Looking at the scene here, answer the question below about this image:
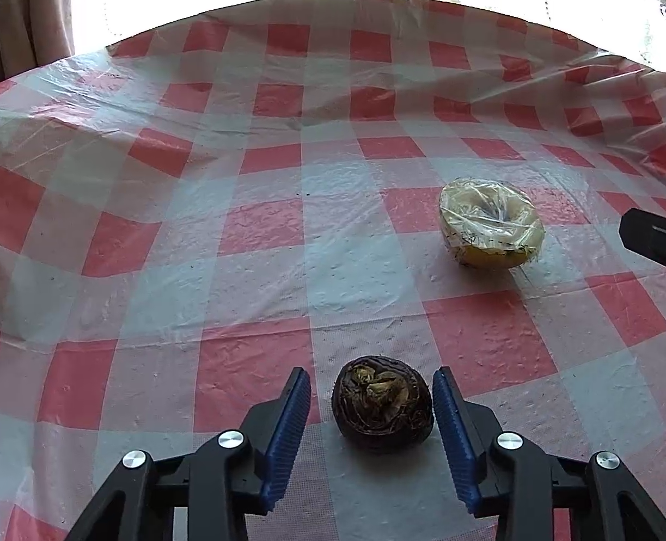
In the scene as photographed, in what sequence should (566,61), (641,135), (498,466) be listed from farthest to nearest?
1. (566,61)
2. (641,135)
3. (498,466)

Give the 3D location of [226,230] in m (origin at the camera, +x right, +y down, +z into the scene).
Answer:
(-0.073, -0.028, 0.223)

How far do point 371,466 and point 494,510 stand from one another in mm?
63

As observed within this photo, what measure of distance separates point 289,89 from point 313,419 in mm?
370

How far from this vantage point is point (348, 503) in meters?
0.101

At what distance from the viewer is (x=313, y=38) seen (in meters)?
0.376

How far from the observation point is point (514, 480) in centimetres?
5.5

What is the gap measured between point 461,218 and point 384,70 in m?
0.321

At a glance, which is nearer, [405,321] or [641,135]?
[405,321]

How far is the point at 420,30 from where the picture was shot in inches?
15.20

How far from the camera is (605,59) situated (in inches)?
13.47

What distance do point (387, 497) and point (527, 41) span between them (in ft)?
2.008

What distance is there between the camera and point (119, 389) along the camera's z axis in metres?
0.139

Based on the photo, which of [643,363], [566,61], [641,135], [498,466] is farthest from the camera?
[566,61]

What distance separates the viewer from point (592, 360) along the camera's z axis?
0.130 meters

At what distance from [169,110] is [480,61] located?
1.370ft

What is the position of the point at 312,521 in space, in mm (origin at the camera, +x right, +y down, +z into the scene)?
(-10, 90, 96)

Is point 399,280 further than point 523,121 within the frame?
No

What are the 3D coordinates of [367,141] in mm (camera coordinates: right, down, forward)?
(32, -131, 321)

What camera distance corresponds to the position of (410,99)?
381 millimetres

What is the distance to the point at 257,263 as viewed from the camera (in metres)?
0.196

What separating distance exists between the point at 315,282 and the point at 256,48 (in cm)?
36.5
